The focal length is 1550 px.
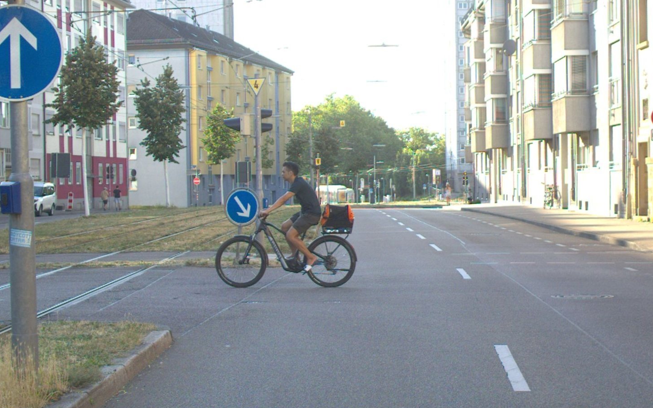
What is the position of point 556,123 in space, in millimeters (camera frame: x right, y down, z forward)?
(9744, -3364, 65227)

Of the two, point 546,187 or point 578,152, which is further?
point 546,187

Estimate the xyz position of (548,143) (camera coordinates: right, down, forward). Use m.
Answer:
(10.34, -2.81, 71.63)

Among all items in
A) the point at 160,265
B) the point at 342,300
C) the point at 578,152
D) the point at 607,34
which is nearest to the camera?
the point at 342,300

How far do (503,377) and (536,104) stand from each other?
57.3 m

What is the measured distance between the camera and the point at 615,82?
2080 inches

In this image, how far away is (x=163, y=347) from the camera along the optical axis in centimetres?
1289

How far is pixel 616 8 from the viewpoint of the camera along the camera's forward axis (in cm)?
5224

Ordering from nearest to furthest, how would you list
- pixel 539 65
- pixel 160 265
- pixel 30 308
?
1. pixel 30 308
2. pixel 160 265
3. pixel 539 65

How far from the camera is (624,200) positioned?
51.4 meters

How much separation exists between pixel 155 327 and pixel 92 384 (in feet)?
13.2

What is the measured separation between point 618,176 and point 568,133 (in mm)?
12146

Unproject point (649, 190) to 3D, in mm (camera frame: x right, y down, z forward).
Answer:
(9901, -409, 47226)

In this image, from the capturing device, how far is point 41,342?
43.4 feet

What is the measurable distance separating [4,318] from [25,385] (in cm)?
718

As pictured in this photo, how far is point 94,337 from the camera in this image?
1334cm

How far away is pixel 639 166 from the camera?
48.4 meters

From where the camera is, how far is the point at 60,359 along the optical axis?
11772 millimetres

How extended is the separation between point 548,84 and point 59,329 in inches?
2066

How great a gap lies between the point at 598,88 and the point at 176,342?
144 ft

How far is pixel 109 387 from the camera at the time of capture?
32.9 ft

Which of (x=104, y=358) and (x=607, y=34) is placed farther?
(x=607, y=34)

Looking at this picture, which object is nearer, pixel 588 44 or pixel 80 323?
pixel 80 323
